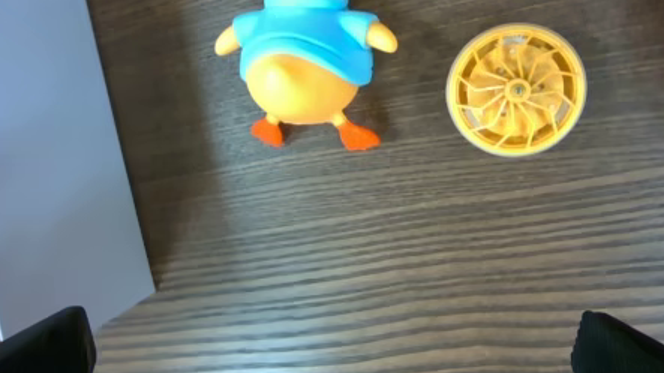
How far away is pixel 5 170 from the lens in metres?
0.201

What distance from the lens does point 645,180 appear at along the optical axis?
20.1cm

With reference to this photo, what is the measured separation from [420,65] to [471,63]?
3.2 cm

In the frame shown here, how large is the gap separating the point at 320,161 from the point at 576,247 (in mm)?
123

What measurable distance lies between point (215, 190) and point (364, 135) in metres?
0.090

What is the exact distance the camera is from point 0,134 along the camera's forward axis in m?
0.200

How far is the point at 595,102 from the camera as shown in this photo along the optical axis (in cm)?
20.0

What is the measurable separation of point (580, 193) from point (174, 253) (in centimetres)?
20.7

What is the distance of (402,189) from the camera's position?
230mm

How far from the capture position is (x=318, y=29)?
188mm

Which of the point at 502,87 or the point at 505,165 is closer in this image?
the point at 502,87

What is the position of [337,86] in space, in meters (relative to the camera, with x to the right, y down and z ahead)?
(0.003, -0.040, 0.192)

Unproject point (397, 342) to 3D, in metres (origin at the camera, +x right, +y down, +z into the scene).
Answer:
(0.033, 0.077, 0.246)

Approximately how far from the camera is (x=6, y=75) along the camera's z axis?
0.206m

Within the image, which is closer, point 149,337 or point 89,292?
point 89,292

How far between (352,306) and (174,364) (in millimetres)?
116

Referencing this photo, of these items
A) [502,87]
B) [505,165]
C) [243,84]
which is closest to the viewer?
[502,87]

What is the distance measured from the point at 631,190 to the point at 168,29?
232 millimetres

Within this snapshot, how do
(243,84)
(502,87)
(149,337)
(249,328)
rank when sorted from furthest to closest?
(149,337), (249,328), (243,84), (502,87)

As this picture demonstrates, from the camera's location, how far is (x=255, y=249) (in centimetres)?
25.7

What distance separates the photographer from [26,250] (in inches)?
8.12

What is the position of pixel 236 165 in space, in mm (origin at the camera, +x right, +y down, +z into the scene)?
(-49, -11, 252)

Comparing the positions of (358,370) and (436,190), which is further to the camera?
(358,370)
